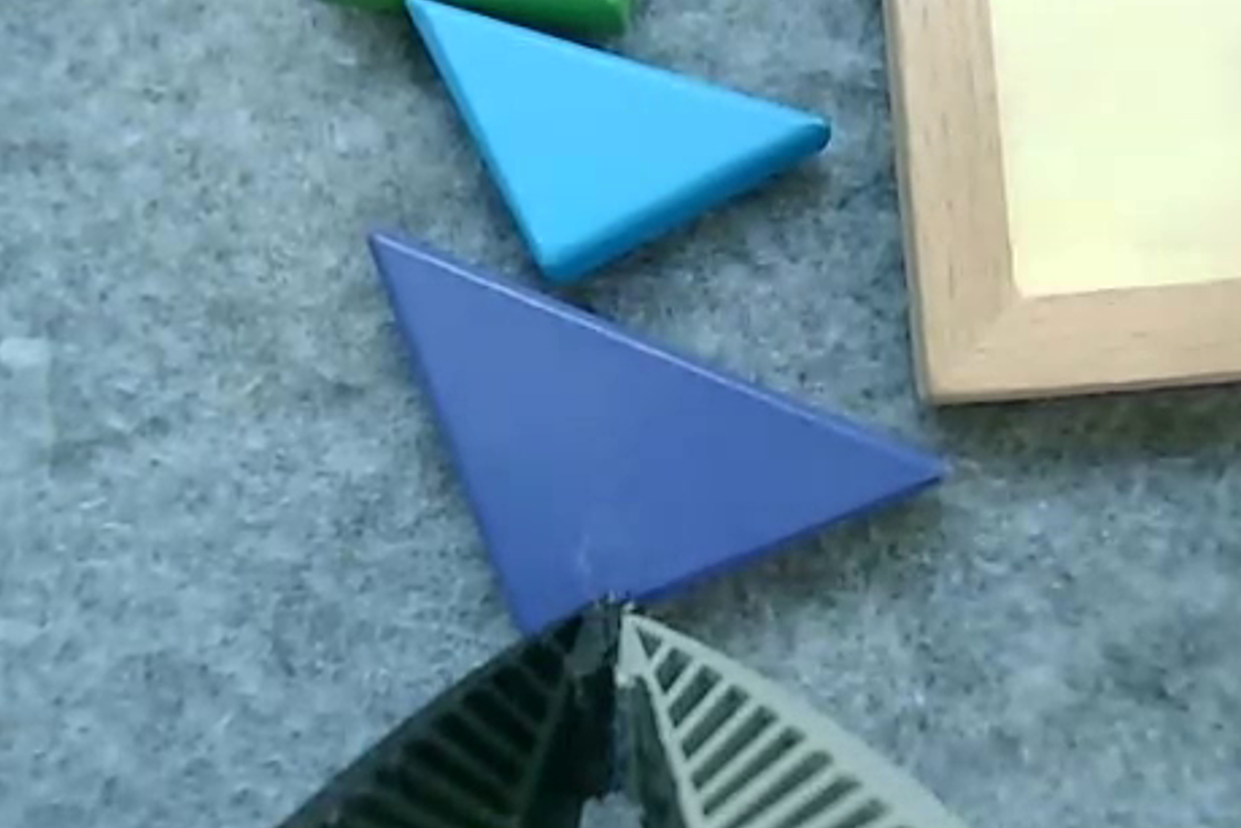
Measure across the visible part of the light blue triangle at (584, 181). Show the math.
Physical size ≈ 2.5 cm
Edge pixels: (554, 281), (622, 57)
Apparent size = √((622 − 554)² + (281 − 57)²) = 234 px
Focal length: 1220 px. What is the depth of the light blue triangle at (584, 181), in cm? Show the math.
Depth = focal length × physical size ÷ apparent size = 1220 × 2.5 ÷ 234 = 13.0 cm
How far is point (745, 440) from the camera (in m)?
0.123
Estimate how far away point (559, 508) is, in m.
0.124
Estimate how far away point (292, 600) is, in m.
0.134
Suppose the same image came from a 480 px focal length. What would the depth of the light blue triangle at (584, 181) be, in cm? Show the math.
Depth = focal length × physical size ÷ apparent size = 480 × 2.5 ÷ 234 = 5.1 cm
